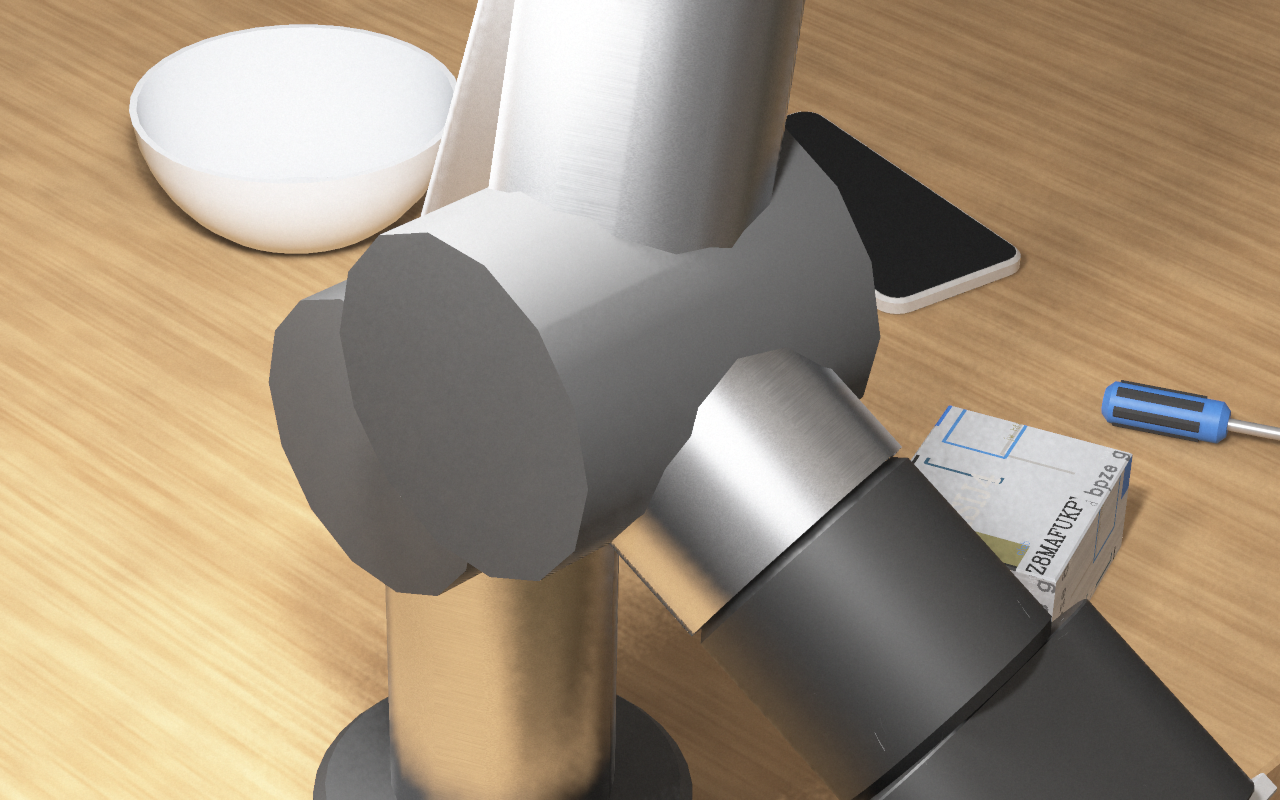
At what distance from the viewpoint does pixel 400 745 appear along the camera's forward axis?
1013mm

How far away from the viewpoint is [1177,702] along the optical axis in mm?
817

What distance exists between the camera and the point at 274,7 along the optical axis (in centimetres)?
156.1

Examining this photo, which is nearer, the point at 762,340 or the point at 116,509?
the point at 762,340

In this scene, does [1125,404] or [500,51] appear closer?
[500,51]

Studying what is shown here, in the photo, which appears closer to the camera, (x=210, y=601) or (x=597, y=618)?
(x=597, y=618)

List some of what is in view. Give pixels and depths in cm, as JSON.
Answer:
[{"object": "screwdriver", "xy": [1174, 413], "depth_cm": 126.2}]

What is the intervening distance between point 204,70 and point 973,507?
1.435 ft

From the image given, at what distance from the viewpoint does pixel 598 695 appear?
1.00 m

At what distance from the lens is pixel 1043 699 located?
2.606ft

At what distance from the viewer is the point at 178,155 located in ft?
4.58

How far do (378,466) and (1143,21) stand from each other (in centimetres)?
73.9

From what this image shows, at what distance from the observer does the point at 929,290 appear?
134.5cm

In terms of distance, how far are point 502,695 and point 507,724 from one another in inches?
0.45

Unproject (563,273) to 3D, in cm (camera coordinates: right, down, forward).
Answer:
(-1.8, -3.0, 77.0)

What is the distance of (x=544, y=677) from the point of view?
38.50 inches

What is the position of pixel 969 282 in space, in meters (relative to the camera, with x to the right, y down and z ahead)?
(0.137, -0.049, 1.355)

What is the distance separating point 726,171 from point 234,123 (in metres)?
0.67
